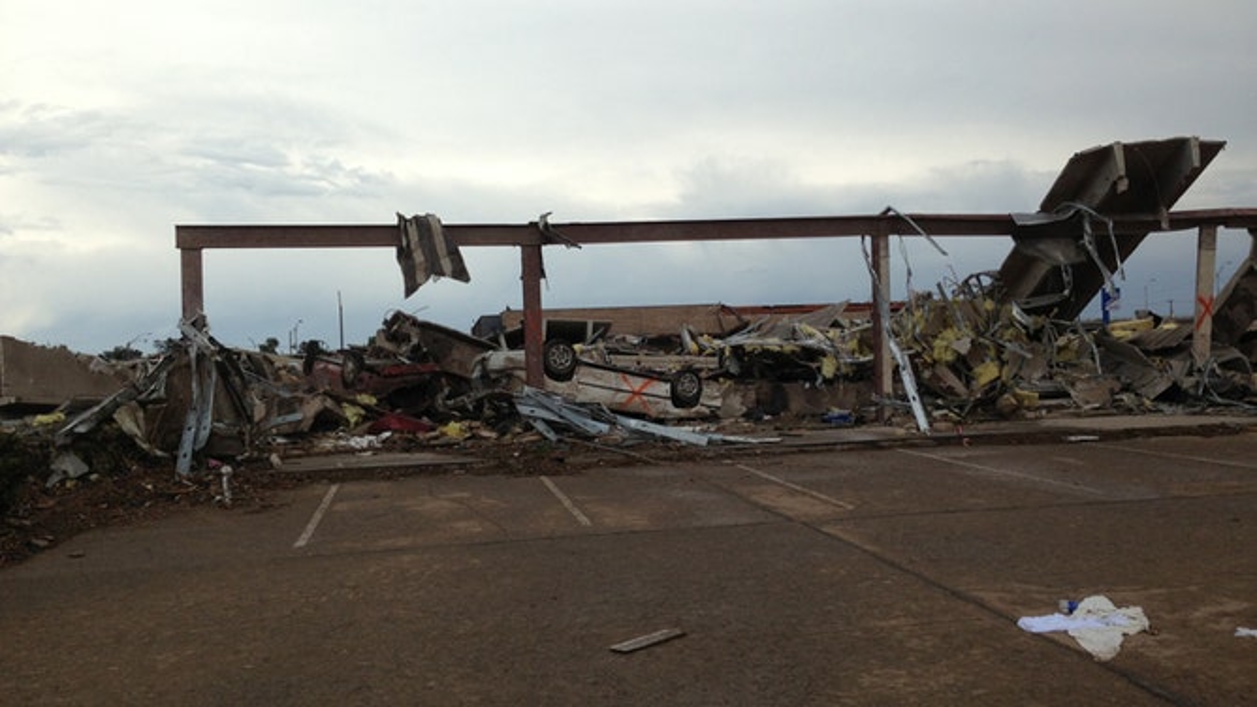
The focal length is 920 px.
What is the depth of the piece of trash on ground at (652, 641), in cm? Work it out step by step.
Opposite edges: (611, 652), (683, 630)
True size ≈ 38.9 cm
Size in pixels = √((683 − 611)² + (652 − 630)²) = 75 px
Distance from the camera = focal length × true size ÷ size in pixels = 920 × 38.9 ÷ 75 = 477.2 cm
